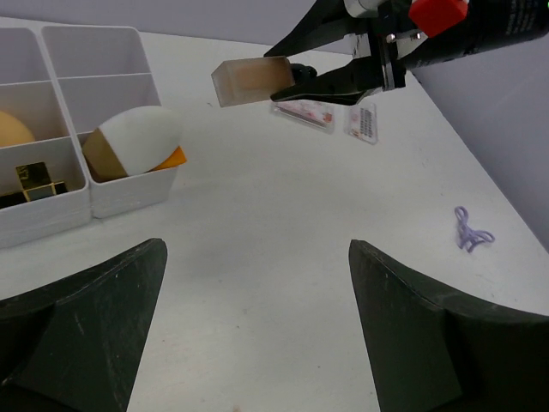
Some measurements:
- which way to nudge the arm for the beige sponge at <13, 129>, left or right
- The answer is left.
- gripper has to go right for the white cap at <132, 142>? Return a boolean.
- false
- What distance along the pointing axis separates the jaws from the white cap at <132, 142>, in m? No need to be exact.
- 0.18 metres more.
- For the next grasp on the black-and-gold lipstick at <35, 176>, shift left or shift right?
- Confirmed: left.
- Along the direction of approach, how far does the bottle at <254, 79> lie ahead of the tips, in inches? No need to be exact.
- Close to 8 inches.
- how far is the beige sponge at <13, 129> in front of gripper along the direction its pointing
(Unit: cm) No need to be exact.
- Estimated 17 centimetres.
